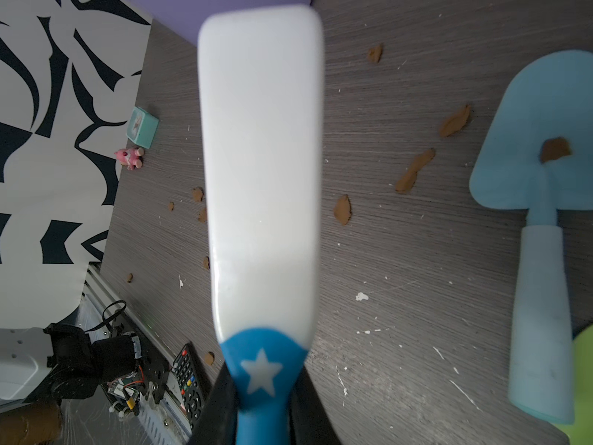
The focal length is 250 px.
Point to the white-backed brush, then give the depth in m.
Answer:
[262,154], 0.063 m

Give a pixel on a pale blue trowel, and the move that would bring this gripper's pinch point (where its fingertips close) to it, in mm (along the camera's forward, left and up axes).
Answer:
(555, 131), offset (87, -174, 105)

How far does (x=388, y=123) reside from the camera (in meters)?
0.241

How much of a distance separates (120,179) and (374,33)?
56.2 centimetres

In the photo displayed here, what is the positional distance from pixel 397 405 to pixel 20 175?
0.698 m

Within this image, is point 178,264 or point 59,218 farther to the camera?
point 59,218

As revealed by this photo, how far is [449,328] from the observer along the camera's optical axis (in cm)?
20.0

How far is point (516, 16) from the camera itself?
0.671 feet

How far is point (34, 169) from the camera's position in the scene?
1.450ft

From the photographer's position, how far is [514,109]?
0.187 metres

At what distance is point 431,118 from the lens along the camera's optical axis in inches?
8.83

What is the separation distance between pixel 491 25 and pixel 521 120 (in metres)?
0.081

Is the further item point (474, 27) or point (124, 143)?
point (124, 143)

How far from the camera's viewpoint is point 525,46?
0.657ft

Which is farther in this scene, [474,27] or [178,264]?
[178,264]

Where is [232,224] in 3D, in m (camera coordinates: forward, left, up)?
(0.065, 0.018, -0.001)

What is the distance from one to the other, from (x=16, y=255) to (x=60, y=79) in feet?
1.148

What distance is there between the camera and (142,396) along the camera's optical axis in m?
0.379

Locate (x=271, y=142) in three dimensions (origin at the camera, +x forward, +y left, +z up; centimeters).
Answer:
(6.2, 0.7, 1.9)
